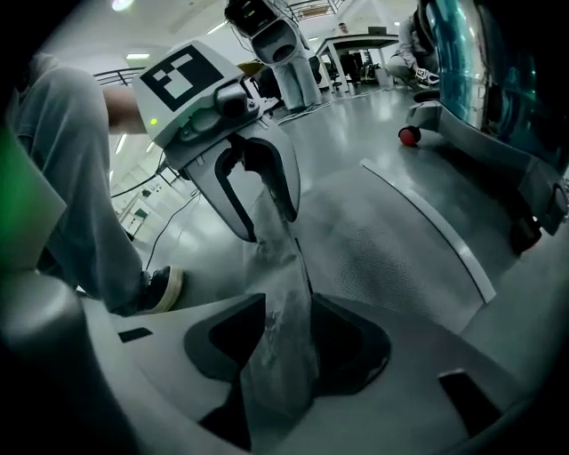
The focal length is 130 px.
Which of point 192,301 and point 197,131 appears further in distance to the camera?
point 192,301

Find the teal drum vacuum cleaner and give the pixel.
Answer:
[484,81]

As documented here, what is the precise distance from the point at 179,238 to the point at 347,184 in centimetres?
53.1

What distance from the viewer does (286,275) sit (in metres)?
0.167

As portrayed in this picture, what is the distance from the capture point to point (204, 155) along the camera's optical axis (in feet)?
0.340

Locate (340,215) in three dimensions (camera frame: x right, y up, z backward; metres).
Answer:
(0.081, 0.018, -0.188)

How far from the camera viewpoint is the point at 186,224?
1.462 feet

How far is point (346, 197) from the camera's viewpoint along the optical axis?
0.204 meters

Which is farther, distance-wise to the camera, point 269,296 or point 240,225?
point 269,296

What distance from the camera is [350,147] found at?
0.987ft

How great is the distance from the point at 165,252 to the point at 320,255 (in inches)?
21.03

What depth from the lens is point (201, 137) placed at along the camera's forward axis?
9.6cm

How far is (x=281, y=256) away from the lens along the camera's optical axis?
18.7 cm

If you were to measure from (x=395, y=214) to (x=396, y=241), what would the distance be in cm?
4.2

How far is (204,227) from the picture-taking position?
14.11 inches

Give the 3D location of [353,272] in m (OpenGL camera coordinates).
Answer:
(0.075, -0.049, -0.136)

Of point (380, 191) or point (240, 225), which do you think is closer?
point (240, 225)

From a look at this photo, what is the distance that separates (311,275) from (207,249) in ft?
0.821
